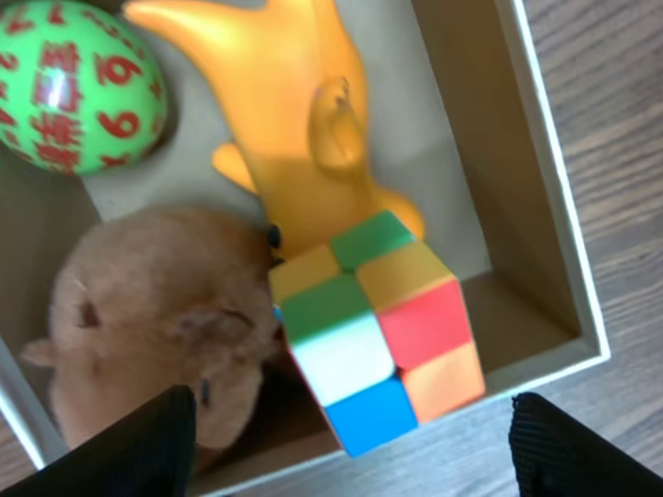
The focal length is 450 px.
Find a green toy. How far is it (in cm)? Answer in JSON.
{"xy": [67, 80], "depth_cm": 15.3}
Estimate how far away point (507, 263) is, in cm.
21.1
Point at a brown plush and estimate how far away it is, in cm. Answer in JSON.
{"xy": [162, 314], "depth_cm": 14.1}
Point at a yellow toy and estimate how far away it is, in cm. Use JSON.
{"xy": [273, 53], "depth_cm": 15.6}
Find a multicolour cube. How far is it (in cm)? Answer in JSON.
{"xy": [364, 291], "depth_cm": 13.1}
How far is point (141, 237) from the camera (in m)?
0.153
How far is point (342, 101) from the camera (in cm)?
13.9
